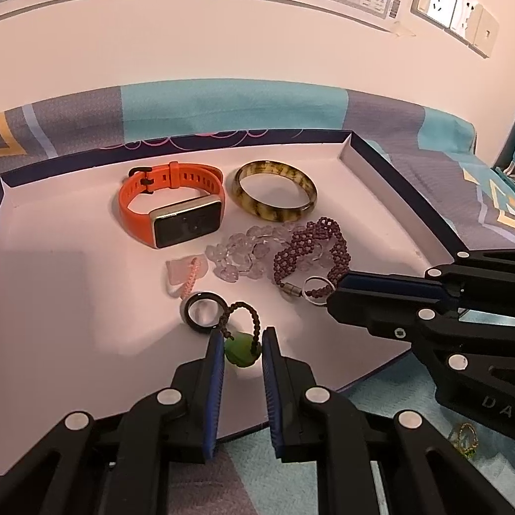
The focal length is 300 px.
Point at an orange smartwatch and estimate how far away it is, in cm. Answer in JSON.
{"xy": [181, 221], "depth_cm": 16.2}
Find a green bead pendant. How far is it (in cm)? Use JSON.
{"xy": [239, 353], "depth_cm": 13.3}
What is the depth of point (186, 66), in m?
0.241
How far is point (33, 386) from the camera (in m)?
0.108
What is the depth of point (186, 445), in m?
0.063
